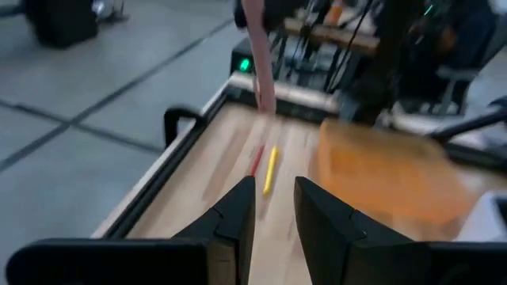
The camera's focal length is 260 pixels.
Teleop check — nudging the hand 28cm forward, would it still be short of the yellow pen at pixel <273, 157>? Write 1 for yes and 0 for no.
1
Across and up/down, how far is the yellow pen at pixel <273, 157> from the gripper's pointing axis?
2.7cm to the right; 15.4cm down
